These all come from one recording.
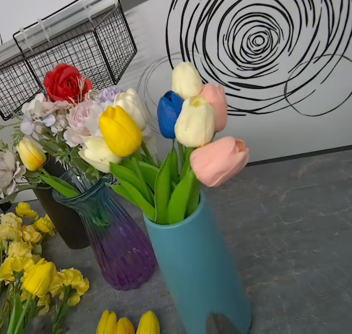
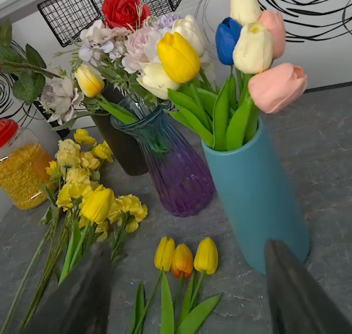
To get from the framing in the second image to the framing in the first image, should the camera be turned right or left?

right

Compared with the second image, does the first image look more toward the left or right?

right

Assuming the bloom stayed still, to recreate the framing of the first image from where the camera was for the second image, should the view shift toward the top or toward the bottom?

toward the top

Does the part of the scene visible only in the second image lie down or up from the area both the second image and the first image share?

down

